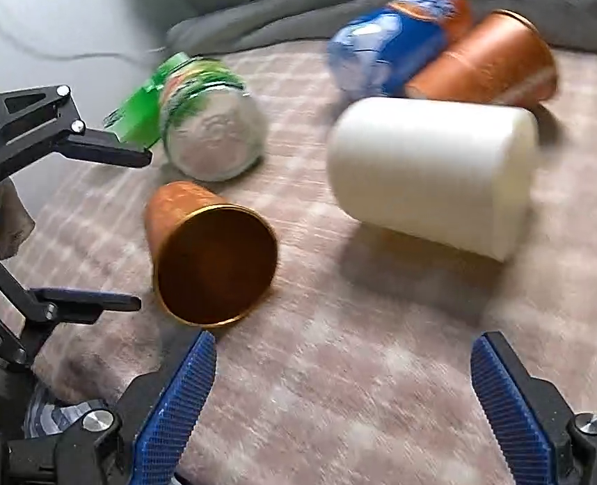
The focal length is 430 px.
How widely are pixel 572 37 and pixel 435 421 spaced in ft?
1.026

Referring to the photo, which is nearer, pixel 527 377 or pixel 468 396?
pixel 527 377

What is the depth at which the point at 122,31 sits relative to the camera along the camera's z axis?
574 mm

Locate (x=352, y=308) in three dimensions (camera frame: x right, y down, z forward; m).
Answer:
(0.028, 0.035, 0.222)

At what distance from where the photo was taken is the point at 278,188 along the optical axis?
1.021 feet

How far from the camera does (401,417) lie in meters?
0.176

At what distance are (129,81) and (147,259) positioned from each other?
422 millimetres

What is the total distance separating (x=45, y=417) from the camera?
0.892 feet

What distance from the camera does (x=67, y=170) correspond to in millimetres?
572

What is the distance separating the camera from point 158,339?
0.265 metres

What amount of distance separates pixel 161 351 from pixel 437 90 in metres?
0.231

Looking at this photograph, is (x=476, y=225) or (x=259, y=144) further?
(x=259, y=144)

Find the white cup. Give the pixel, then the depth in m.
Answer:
(430, 175), 0.179 m

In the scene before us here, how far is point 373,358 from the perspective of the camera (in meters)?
0.200

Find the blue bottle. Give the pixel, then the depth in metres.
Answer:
[386,46], 0.288 metres

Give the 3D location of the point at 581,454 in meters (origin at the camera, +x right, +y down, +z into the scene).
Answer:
(0.051, 0.041, 0.060)

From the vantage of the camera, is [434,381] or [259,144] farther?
[259,144]

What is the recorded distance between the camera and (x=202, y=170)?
1.059 feet
